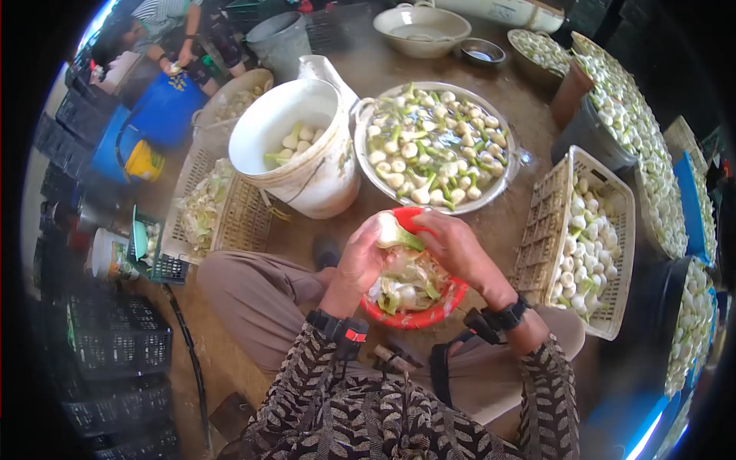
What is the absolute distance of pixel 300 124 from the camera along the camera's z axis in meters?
0.689

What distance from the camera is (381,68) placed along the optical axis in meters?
0.940

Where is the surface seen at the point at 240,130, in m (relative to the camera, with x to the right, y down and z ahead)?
(-0.370, -0.287, 0.495)

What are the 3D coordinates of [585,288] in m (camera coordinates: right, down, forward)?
(0.589, 0.143, 0.467)

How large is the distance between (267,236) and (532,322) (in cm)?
88.6

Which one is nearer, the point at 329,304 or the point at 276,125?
the point at 329,304

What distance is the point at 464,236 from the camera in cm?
30.6

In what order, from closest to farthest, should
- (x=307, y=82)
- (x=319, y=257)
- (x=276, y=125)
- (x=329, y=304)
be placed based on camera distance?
(x=329, y=304), (x=307, y=82), (x=276, y=125), (x=319, y=257)

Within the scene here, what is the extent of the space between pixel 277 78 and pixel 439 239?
1.092 metres

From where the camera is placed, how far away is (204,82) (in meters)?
0.892

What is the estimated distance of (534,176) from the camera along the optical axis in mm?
788

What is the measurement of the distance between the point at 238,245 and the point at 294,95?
0.501 metres

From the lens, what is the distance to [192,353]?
0.756 meters

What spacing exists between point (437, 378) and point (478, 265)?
0.908ft

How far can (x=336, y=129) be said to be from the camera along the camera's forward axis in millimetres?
484

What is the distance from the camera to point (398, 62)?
0.905m

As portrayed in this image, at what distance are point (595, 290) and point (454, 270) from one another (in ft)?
1.834

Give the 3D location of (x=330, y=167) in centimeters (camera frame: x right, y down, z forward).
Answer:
(-12.1, -17.4, 55.3)

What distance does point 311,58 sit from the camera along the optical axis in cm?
59.9

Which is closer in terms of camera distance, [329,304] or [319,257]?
[329,304]

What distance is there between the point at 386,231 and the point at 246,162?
485mm

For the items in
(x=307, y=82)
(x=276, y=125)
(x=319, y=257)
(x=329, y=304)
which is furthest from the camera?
(x=319, y=257)
